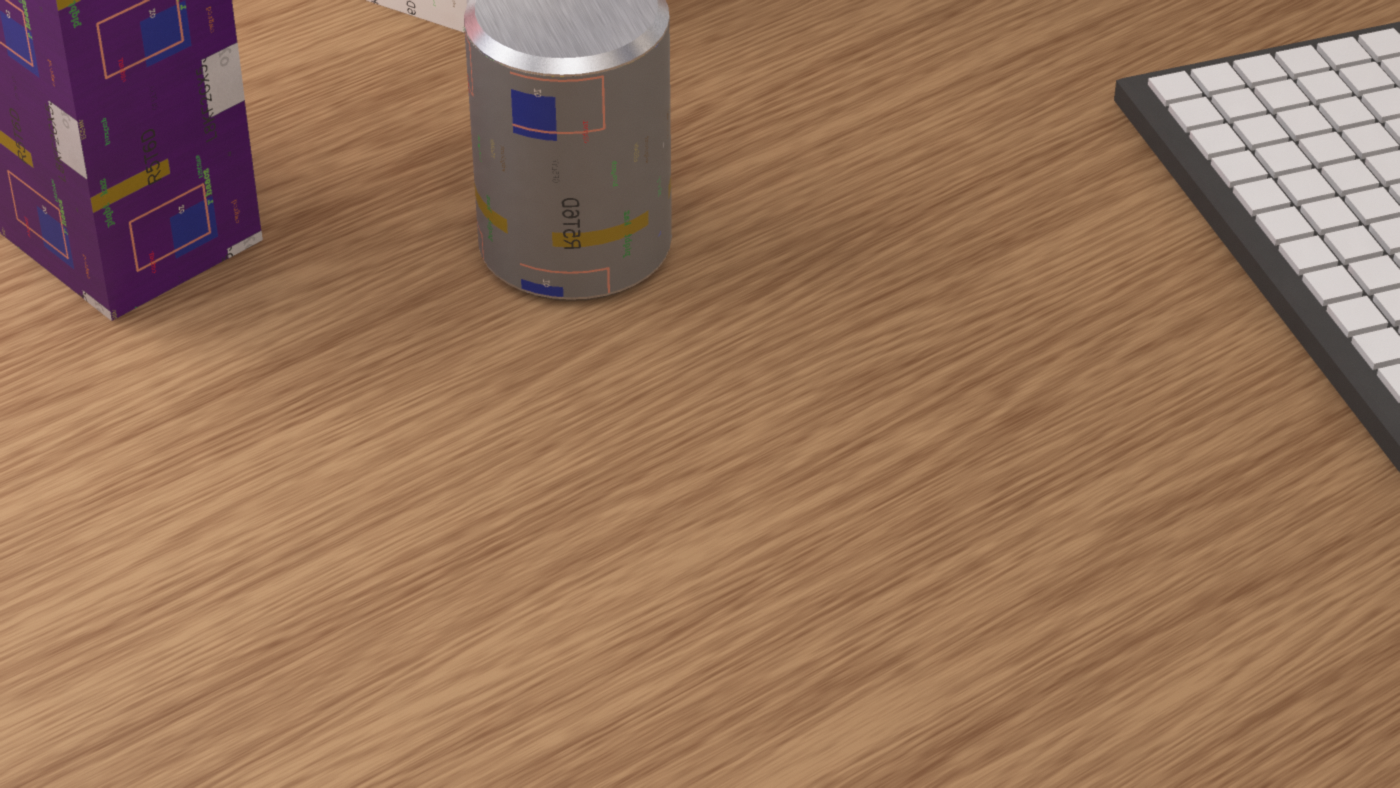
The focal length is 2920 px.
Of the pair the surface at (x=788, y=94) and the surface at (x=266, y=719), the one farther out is the surface at (x=788, y=94).
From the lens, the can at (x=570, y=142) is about 104.6 cm away.
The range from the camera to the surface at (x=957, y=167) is 116.2 cm.
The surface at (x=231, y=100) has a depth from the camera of 107.8 cm.
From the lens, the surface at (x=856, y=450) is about 103.6 cm away.
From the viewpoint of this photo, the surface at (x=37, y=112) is 105.1 cm away.
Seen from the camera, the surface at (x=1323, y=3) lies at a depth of 125.0 cm.
